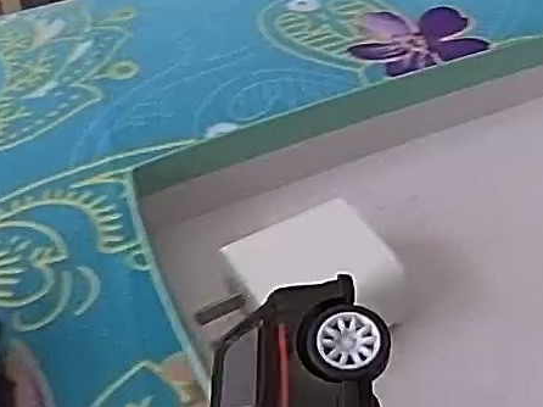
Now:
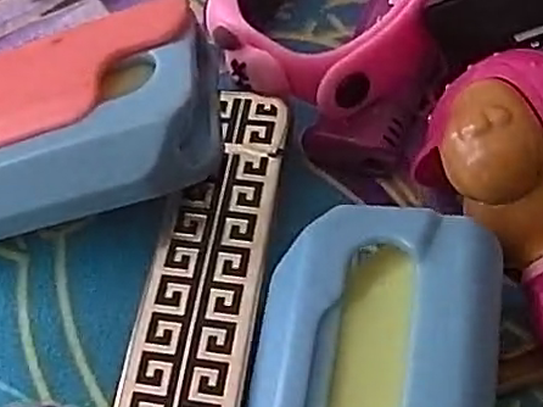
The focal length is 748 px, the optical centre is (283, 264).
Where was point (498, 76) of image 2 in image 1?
out of view
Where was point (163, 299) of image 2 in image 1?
out of view
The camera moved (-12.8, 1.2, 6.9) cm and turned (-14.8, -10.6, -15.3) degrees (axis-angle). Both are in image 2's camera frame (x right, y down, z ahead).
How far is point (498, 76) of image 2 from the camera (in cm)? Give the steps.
Same point in image 1: out of view, so can't triangulate
Estimated depth ≈ 12.7 cm
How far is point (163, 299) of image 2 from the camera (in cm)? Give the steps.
Same point in image 1: out of view, so can't triangulate
Estimated depth ≈ 12.6 cm
